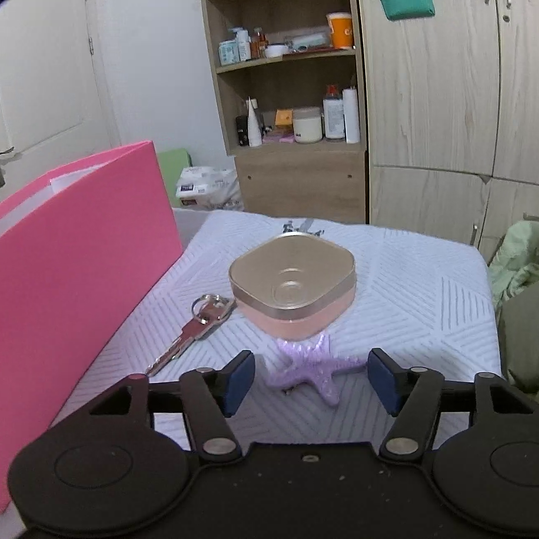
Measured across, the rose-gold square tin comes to 8.0 cm.
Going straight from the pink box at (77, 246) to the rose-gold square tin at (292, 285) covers 14.5 cm.
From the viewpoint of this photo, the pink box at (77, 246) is 15.8 cm away.
